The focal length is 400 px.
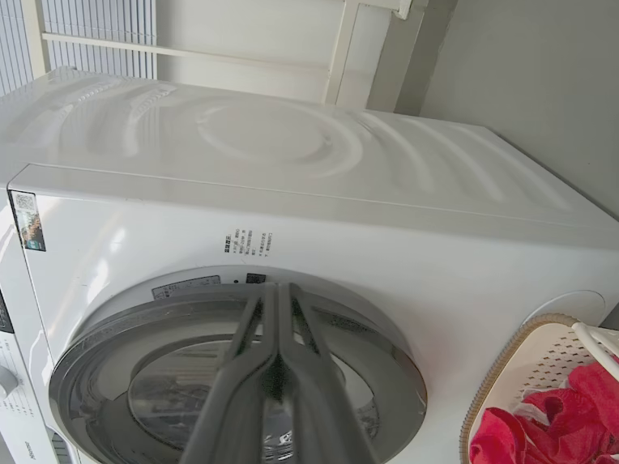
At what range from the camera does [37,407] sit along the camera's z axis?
0.53 metres

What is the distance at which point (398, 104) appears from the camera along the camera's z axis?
114.8cm

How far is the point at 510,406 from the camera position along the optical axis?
21.51 inches

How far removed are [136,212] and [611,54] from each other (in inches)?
25.59

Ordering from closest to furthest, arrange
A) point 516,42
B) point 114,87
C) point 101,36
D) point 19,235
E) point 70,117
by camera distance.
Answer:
point 19,235 → point 70,117 → point 114,87 → point 516,42 → point 101,36

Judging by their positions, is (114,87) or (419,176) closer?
(419,176)

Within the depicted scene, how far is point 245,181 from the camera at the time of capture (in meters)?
0.44

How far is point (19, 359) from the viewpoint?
478 millimetres

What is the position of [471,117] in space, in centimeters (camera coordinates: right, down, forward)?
(35.3, -25.3, 90.9)

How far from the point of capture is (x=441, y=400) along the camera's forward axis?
587 mm

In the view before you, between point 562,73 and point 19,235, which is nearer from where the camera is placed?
point 19,235

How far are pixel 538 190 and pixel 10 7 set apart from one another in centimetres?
139.7

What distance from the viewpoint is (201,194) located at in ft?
1.31

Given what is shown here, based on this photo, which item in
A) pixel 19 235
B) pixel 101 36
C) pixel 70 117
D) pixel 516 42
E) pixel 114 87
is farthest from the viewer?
pixel 101 36

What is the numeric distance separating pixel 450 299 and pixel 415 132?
0.33 metres

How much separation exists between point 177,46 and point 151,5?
0.13m

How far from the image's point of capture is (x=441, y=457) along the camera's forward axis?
677 mm

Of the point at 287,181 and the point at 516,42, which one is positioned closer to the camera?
the point at 287,181

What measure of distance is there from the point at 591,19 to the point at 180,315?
0.70 metres

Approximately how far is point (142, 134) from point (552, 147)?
0.62 metres

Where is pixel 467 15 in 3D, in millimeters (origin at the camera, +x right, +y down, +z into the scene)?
(367, -507, 957)

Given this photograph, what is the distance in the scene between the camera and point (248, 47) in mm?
1165

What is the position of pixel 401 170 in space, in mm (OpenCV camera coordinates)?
(121, -82, 542)
